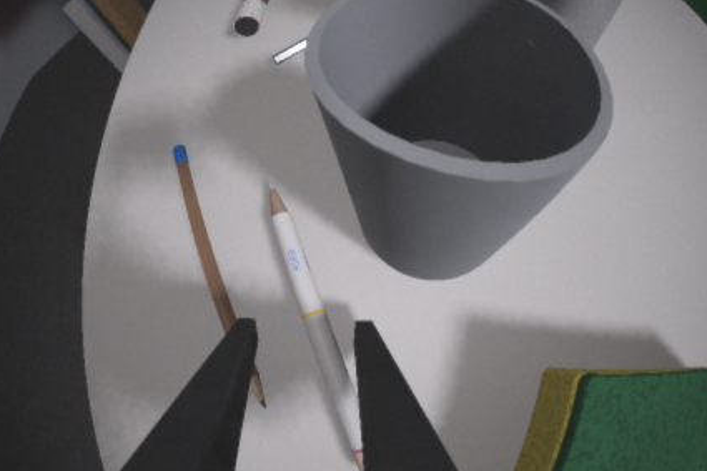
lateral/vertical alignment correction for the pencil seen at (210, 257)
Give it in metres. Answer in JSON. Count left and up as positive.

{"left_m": 0.045, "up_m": 0.014}

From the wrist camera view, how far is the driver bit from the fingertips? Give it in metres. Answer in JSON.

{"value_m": 0.164}

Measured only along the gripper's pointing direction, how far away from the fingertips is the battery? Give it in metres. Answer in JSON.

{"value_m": 0.144}

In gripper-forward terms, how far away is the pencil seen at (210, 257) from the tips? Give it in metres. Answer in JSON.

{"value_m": 0.031}

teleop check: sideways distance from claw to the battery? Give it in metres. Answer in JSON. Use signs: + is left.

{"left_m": 0.046}

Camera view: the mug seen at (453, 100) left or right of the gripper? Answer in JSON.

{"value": "right"}

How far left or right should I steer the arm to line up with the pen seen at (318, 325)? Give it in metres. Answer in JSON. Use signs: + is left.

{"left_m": -0.005}

